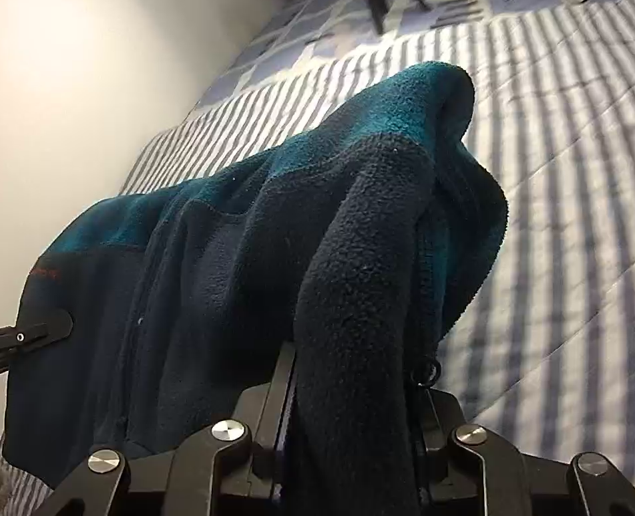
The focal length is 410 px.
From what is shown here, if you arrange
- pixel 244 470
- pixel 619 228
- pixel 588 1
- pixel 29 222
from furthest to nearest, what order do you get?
pixel 29 222, pixel 588 1, pixel 619 228, pixel 244 470

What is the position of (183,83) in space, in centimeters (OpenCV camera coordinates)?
(-30.3, -38.4, 81.6)

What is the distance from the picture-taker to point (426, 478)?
0.243 feet

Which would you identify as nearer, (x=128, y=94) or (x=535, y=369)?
(x=535, y=369)

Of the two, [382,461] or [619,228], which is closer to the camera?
[382,461]

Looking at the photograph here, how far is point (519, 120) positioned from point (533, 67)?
90mm

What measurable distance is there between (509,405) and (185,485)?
0.633ft

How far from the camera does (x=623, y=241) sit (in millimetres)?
212

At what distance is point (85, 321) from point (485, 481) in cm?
23.0

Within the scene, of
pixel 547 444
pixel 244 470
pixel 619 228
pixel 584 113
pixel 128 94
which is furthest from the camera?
pixel 128 94

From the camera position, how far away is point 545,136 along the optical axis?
29.3 centimetres

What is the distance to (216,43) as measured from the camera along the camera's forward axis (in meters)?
0.885

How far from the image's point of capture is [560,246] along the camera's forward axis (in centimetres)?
23.7

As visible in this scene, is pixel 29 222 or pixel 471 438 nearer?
pixel 471 438

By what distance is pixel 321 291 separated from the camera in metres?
0.093

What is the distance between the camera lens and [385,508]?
0.245 feet

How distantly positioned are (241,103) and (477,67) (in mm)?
392

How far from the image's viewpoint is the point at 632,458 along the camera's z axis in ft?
0.472

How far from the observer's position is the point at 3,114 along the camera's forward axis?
0.498 meters

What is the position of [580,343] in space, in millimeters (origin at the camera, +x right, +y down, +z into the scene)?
(150, 51, 196)

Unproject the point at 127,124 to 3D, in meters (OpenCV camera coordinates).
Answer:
(-0.376, -0.256, 0.710)

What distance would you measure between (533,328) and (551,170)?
0.438 ft

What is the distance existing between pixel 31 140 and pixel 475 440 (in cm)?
74.0
